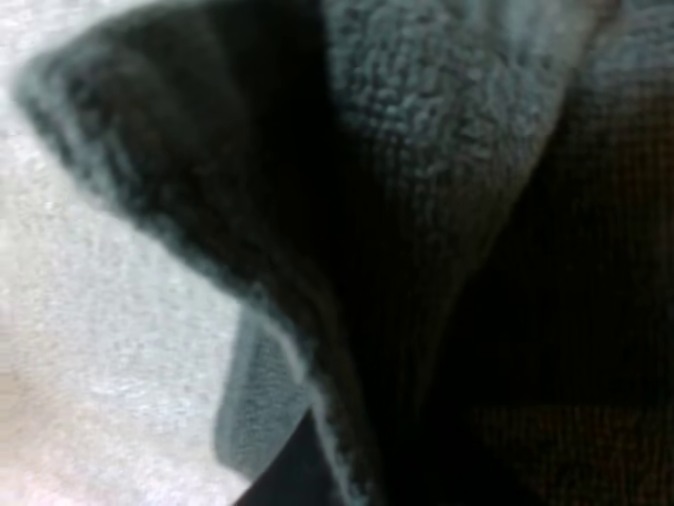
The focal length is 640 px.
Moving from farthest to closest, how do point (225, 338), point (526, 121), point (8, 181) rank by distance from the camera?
point (8, 181), point (225, 338), point (526, 121)

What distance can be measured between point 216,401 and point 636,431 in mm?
139

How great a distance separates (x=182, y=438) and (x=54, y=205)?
3.96 inches

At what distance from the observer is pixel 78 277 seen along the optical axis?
0.821 ft

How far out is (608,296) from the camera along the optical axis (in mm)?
140

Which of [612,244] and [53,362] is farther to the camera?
[53,362]

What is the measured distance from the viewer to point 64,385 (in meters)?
0.28

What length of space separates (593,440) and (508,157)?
0.07 m

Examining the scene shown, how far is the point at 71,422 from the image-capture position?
0.29 m

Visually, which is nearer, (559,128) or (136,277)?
(559,128)

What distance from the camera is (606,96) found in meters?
0.13

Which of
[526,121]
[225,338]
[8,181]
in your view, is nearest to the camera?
[526,121]

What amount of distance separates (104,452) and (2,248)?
9.9 centimetres

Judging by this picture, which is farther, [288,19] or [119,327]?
[119,327]

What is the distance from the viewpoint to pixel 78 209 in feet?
0.77

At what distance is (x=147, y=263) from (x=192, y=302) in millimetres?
22

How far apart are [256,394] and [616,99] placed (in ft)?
0.45

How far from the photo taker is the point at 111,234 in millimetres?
229

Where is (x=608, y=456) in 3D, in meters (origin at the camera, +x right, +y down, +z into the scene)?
(0.060, 0.044, 0.147)

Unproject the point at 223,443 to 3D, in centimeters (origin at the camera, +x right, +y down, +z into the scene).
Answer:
(-4.3, 6.4, 23.0)

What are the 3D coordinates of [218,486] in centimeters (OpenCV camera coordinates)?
(-4.8, 8.4, 24.3)

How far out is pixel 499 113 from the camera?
0.427ft

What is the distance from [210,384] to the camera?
22.6cm
